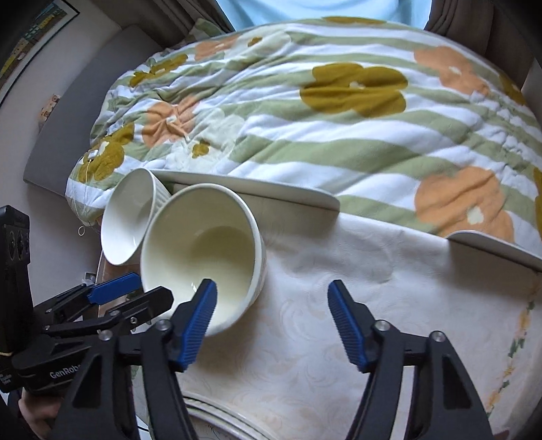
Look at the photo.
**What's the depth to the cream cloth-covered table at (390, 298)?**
5.6in.

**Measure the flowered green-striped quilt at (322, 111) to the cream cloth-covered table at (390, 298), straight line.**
17.0in.

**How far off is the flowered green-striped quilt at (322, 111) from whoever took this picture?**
17.0in.

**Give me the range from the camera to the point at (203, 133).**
21.1in.

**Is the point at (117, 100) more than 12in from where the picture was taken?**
Yes.

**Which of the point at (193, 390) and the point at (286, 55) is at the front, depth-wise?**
The point at (193, 390).

